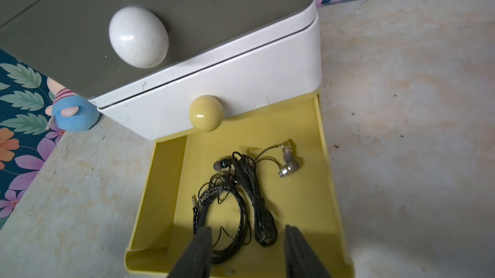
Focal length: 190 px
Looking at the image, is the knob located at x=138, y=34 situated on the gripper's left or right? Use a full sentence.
To line up with the knob located at x=138, y=34, the gripper must shift left.
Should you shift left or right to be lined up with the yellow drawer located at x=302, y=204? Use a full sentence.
Relative to the end effector, the yellow drawer falls on the right.
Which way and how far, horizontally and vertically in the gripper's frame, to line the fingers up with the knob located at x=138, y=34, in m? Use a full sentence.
The sideways and vertical offset from the gripper's axis to the knob located at x=138, y=34 is 0.054 m left and 0.085 m up.
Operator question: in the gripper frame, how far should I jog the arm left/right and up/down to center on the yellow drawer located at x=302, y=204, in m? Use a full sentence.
To line the gripper up with the yellow drawer located at x=302, y=204 in its own frame, it should move 0.061 m right and 0.067 m down.
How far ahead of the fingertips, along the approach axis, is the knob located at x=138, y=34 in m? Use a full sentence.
In the pointing direction, the distance still to close between the jaws and the knob located at x=138, y=34 is 0.044 m.
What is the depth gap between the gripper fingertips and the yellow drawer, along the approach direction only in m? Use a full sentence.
Depth-wise, along the approach, the yellow drawer lies in front of the fingers by 0.083 m.
